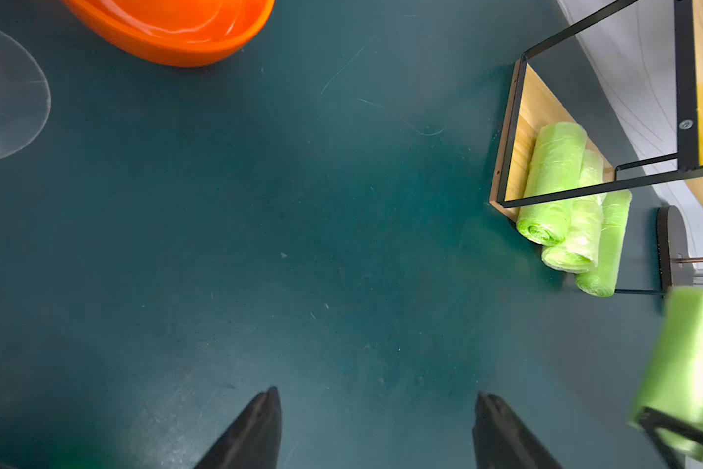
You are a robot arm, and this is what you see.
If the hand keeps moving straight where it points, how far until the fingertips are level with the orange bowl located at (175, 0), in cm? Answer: 17.2 cm
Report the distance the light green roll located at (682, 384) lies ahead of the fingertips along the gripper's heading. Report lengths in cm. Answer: 13.5 cm
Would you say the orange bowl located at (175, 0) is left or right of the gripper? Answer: left
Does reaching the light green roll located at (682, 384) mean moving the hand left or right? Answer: right
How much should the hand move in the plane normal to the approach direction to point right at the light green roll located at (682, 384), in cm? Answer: right: 26.1 cm, down: 15.5 cm
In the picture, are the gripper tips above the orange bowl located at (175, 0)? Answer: no
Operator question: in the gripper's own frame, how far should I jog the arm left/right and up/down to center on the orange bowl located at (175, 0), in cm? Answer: left: 12.2 cm, up: 11.2 cm
